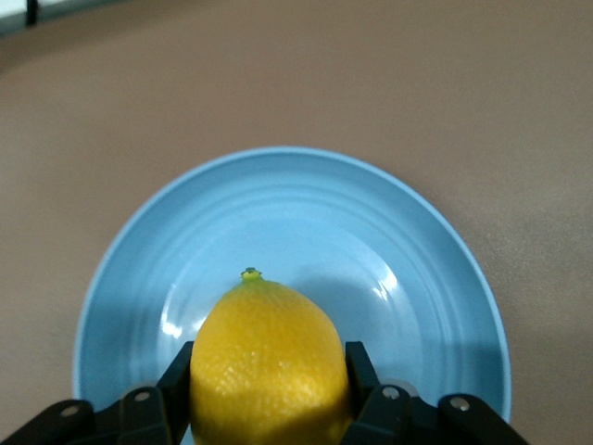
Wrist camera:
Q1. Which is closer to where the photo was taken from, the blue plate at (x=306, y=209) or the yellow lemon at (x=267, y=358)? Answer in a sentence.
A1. The yellow lemon is closest.

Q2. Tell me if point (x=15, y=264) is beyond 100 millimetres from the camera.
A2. Yes.

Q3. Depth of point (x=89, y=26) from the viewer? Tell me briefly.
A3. Roughly 239 millimetres from the viewpoint.

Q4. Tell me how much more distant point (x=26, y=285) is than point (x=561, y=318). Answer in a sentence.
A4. Depth difference is 44 millimetres.

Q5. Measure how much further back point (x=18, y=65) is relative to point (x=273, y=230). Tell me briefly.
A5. Approximately 53 millimetres.

